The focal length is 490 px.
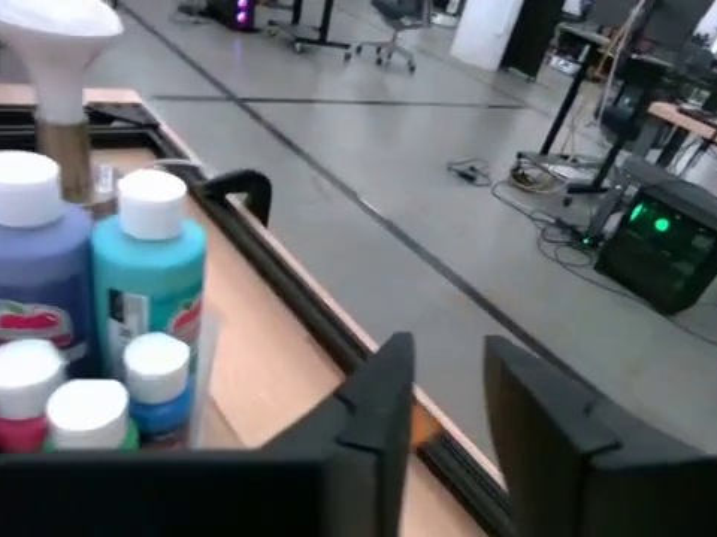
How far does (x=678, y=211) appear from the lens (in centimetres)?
221.0

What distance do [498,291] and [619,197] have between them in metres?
1.093

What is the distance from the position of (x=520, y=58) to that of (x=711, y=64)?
3.580 metres

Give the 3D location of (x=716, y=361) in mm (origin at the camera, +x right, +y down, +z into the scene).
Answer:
(1664, 435, 2106)

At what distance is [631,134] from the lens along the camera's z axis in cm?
292.4

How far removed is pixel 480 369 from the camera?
171.5 cm

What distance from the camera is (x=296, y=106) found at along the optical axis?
3.355 meters

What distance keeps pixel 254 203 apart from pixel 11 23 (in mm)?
245

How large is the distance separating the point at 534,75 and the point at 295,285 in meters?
6.597

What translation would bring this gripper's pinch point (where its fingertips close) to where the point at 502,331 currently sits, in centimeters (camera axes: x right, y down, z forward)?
(55.9, 23.6, 180.4)

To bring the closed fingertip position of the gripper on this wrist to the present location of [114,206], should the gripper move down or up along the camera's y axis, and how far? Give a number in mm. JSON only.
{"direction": "up", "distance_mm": 76}

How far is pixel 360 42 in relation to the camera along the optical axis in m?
5.083

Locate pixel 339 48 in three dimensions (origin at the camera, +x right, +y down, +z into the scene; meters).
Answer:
(-0.179, -2.229, 4.969)

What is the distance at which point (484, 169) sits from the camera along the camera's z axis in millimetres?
3324

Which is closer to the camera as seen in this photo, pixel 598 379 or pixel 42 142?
pixel 42 142

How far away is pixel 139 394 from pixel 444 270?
2.005m

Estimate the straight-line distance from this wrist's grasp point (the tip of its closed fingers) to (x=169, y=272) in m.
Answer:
0.162

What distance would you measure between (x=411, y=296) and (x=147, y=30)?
10.642ft

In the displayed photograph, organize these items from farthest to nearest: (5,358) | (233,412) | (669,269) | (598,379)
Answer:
1. (669,269)
2. (598,379)
3. (233,412)
4. (5,358)

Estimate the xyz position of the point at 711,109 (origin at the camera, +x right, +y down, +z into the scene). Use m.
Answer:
(1.903, -0.859, 2.446)

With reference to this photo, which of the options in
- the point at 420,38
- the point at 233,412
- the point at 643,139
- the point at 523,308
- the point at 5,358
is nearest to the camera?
the point at 5,358

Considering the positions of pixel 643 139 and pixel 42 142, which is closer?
pixel 42 142

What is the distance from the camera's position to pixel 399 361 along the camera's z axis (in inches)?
3.47

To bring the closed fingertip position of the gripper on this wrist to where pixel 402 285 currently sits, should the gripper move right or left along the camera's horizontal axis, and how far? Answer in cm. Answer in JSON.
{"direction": "right", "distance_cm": 16.5}

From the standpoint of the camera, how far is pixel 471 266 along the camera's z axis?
2.261m

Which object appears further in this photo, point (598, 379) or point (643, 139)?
point (643, 139)

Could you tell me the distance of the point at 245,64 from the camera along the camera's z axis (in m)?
3.821
